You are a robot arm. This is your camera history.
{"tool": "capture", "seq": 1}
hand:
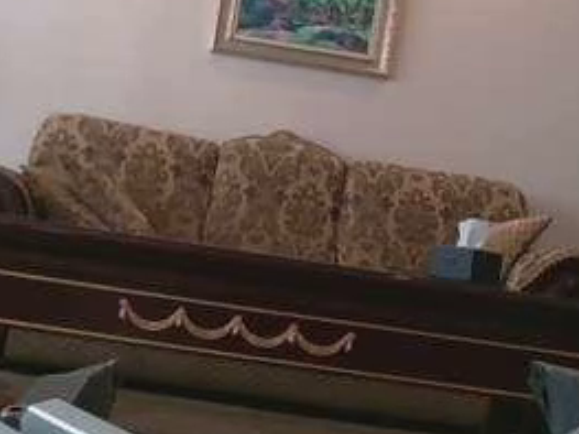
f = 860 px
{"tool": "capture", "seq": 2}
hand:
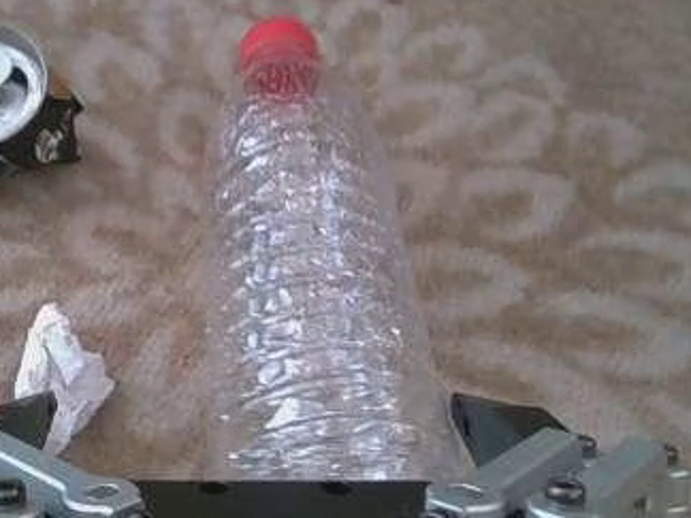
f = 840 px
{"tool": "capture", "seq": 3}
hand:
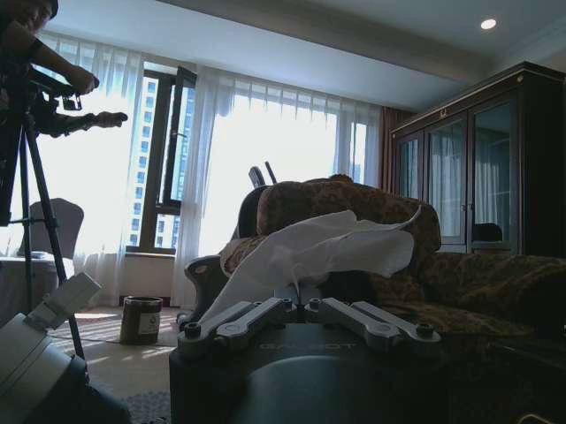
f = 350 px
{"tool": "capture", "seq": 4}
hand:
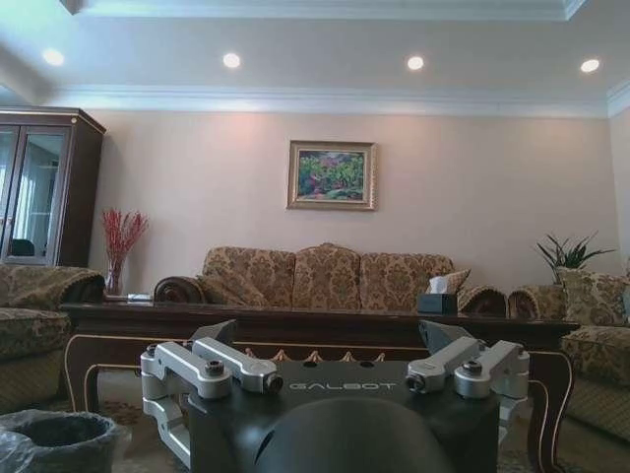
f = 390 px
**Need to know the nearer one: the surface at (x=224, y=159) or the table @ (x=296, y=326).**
The table @ (x=296, y=326).

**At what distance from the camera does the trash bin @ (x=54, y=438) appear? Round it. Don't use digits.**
Eighty-six centimetres.

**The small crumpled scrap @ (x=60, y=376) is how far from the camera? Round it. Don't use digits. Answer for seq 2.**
Twenty-three centimetres.

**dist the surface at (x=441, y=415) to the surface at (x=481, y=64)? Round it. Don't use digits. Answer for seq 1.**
One hundred sixty-seven centimetres.

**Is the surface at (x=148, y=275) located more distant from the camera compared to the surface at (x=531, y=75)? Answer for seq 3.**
Yes.

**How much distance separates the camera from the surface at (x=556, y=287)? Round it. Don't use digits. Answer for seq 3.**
One hundred fourteen centimetres.

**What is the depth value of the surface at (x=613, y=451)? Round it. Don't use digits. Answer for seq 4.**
One hundred forty-seven centimetres.

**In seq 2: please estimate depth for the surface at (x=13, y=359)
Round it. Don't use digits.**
Twenty-five centimetres.

